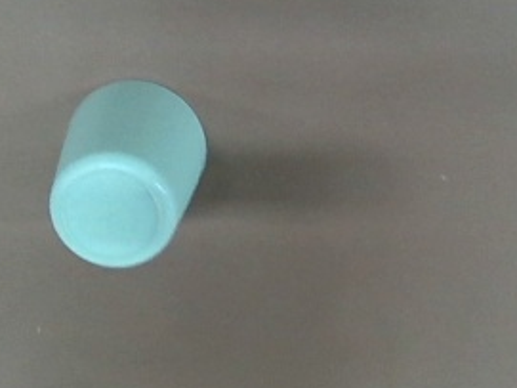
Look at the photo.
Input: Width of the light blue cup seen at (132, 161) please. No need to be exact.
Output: 62 millimetres.
